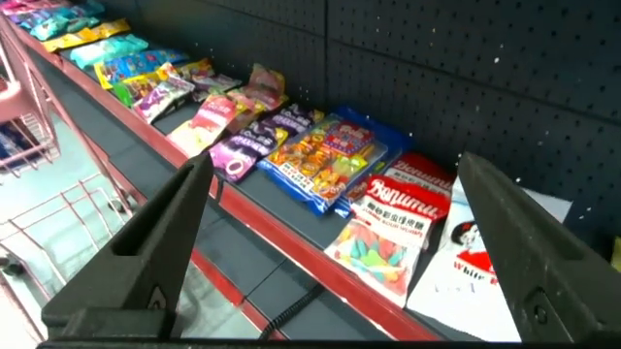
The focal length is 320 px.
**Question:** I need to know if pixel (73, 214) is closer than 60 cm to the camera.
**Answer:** No.

